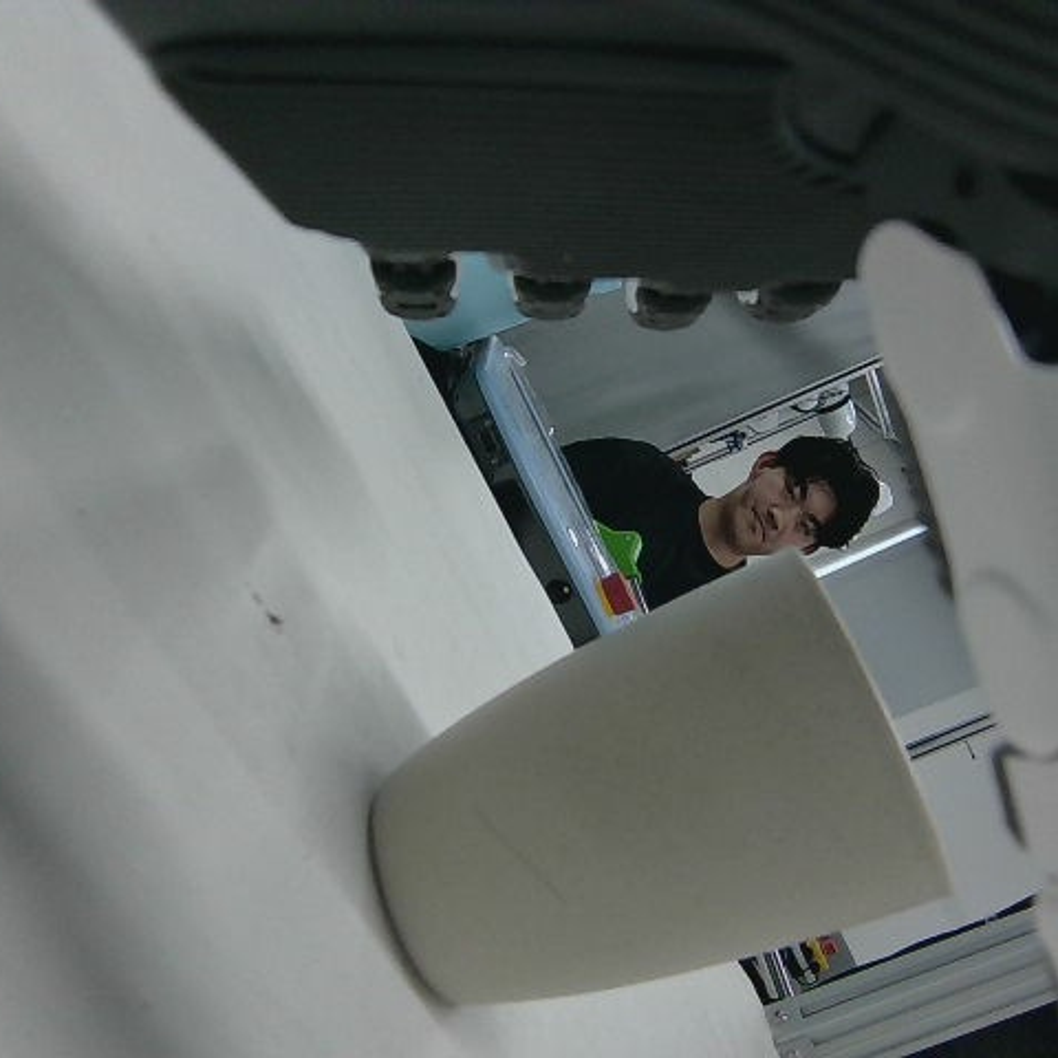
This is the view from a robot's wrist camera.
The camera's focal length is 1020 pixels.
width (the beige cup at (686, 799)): 66 mm
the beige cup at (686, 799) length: 107 mm
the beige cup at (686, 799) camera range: 186 mm
